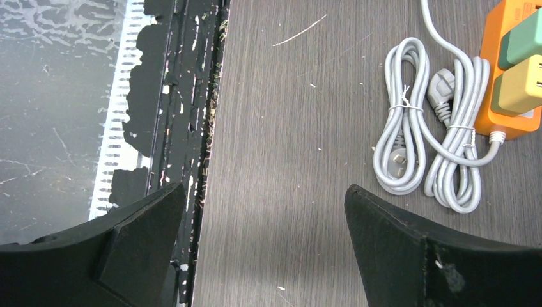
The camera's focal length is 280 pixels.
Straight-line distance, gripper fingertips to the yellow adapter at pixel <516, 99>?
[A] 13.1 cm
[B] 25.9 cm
B
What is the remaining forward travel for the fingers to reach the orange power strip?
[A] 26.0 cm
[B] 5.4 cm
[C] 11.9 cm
C
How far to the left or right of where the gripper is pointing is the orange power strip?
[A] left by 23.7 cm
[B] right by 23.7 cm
B
